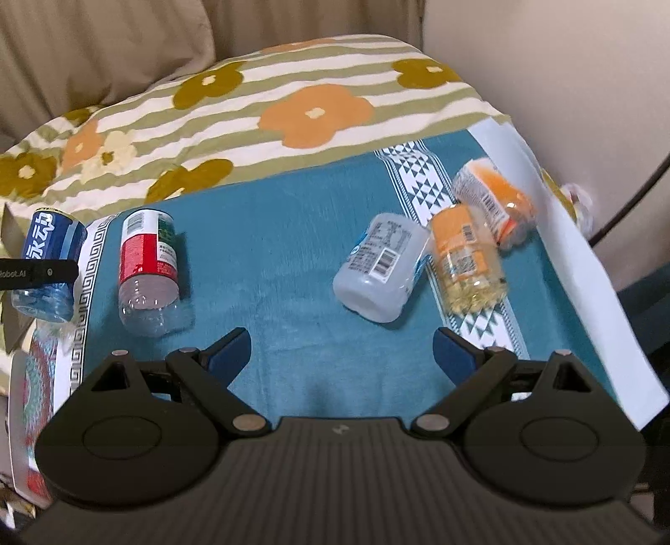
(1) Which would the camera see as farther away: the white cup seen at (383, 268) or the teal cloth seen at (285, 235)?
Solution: the teal cloth
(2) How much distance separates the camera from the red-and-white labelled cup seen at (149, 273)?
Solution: 24.3 cm
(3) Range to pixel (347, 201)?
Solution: 34.0 cm
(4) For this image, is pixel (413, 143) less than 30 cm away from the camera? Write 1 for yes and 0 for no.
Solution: 0
